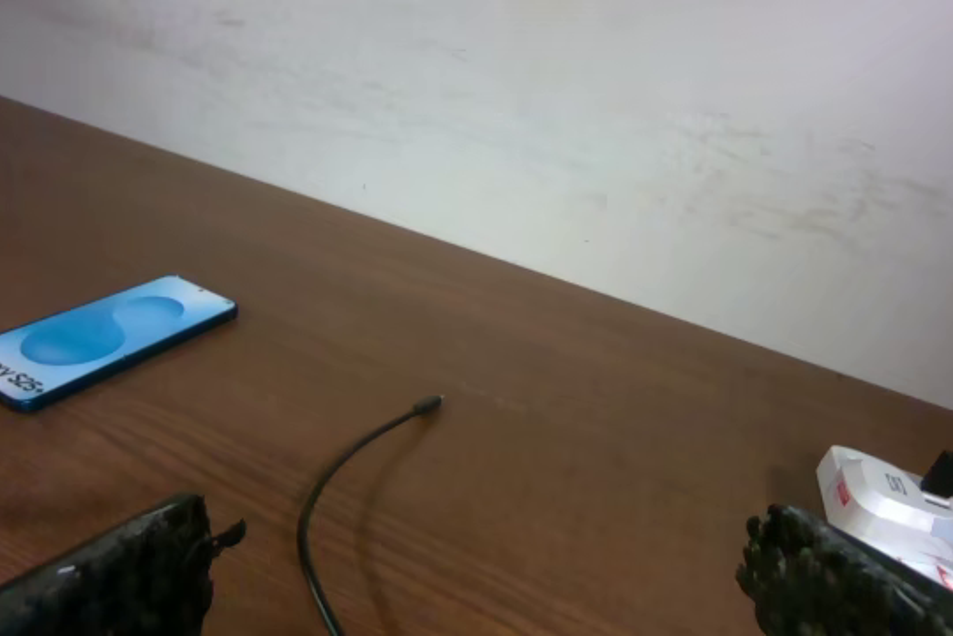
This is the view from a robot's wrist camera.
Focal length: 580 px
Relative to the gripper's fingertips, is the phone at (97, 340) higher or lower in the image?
Higher.
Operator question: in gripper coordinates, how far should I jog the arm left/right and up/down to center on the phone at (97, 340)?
25.8 cm to the left, 9.8 cm down.
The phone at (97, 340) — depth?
37.3 cm.
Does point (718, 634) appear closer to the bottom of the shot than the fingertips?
Yes.
